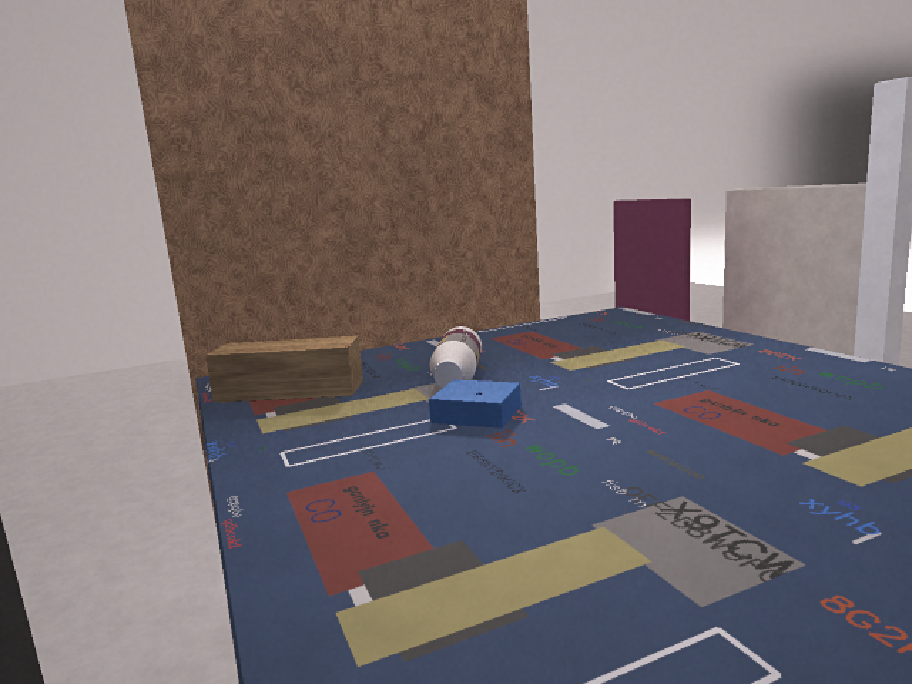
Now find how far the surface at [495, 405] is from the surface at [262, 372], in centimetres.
28
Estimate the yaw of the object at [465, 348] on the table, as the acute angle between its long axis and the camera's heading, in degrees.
8
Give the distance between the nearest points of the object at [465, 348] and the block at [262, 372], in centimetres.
9
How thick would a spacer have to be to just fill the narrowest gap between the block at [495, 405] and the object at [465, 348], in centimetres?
1
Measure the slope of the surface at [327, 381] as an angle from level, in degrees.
90
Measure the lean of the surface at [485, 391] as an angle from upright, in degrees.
90
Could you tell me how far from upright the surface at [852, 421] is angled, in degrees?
90
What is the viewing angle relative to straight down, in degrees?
77
